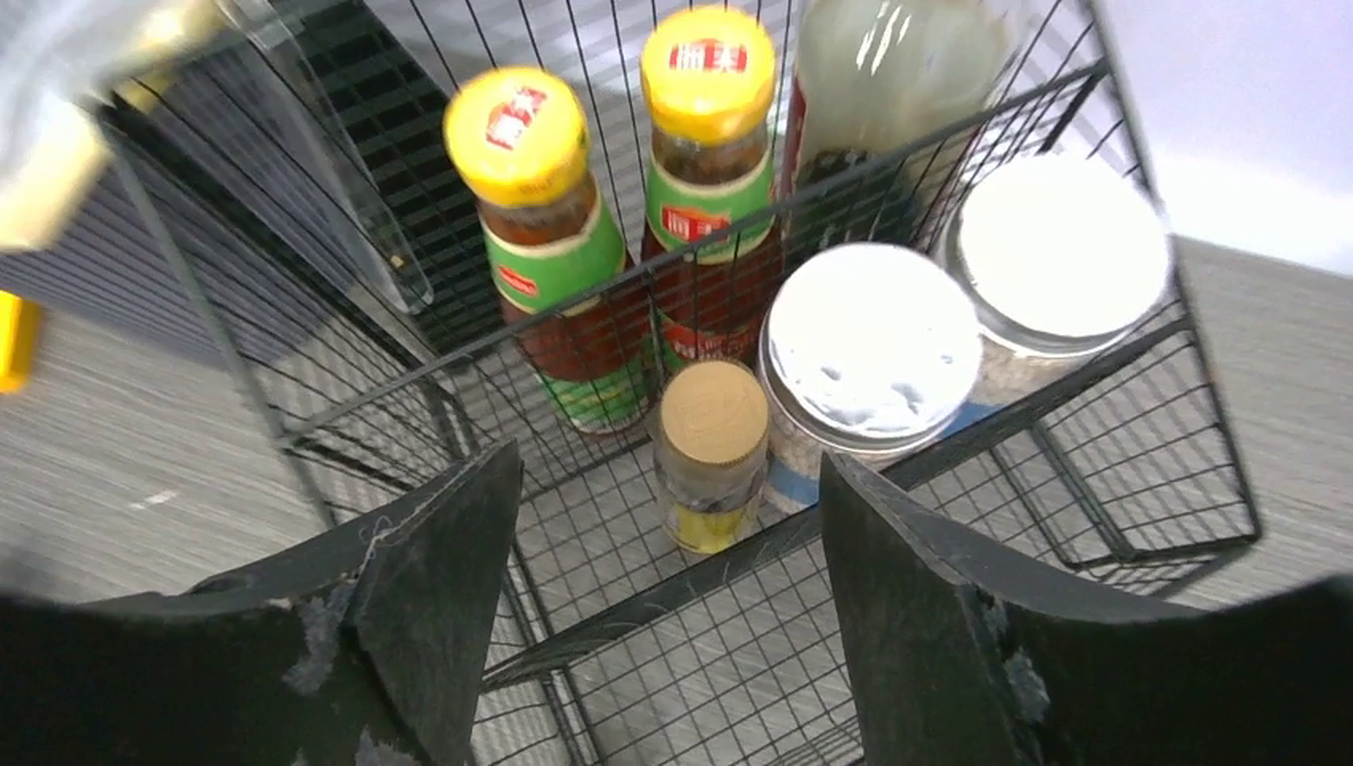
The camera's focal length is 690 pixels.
Edge to edge, how wide is the small tan cap seen at (717, 410)?
Answer: 2.7 centimetres
Edge to edge, how wide is the shiny lid seen at (871, 323)?
Answer: 5.6 centimetres
how far between the shiny lid seen at (871, 323) and the silver-lidded jar seen at (1055, 243)
Answer: 5.6 centimetres
